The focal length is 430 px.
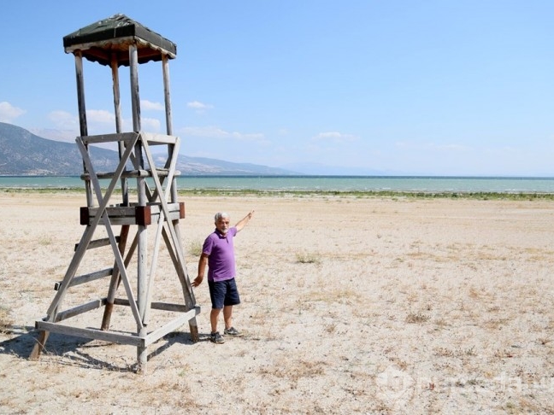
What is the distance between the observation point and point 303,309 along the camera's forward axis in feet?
25.9

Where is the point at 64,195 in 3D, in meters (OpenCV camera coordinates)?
(-24.86, -1.34, 50.65)

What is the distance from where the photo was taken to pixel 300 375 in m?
5.16

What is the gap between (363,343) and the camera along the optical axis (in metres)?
6.20

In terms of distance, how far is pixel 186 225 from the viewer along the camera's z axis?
21.8 meters

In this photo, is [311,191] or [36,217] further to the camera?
[311,191]

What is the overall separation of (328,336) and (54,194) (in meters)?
55.4

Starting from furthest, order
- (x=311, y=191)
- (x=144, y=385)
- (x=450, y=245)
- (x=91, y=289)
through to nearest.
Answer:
(x=311, y=191)
(x=450, y=245)
(x=91, y=289)
(x=144, y=385)

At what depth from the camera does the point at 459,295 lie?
28.2 feet

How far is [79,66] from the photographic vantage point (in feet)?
19.4

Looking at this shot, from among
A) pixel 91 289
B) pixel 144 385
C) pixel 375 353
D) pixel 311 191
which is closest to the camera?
pixel 144 385

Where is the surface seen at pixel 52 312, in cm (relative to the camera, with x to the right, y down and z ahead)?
(-303, 142, 585)

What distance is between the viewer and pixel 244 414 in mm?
4274

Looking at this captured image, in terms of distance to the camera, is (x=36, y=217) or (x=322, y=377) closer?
(x=322, y=377)

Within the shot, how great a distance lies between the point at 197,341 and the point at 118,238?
6.35ft

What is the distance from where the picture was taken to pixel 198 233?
18.8 m

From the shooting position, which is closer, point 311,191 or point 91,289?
point 91,289

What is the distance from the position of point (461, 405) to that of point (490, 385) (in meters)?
0.66

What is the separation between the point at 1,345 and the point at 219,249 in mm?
3414

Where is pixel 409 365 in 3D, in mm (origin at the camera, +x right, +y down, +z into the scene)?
(1691, 2030, 5385)

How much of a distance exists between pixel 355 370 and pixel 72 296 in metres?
6.17

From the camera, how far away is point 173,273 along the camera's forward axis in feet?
35.1

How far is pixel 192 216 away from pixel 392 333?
2179 centimetres
